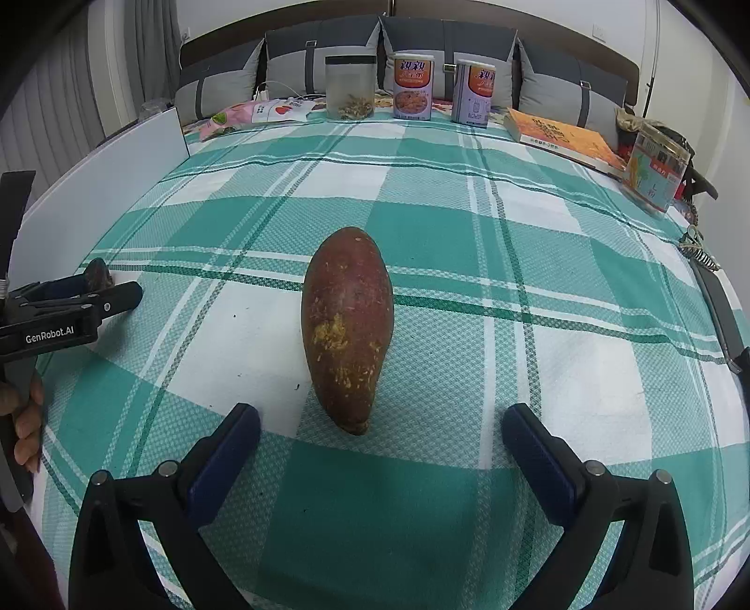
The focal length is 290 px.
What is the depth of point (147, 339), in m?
0.132
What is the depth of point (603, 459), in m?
0.092
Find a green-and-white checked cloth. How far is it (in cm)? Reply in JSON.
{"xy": [468, 245], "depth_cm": 17.7}
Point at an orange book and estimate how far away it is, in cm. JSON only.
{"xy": [562, 136], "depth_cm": 33.5}
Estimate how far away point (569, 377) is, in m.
0.119
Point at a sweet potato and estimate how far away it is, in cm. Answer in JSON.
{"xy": [348, 323], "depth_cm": 10.3}
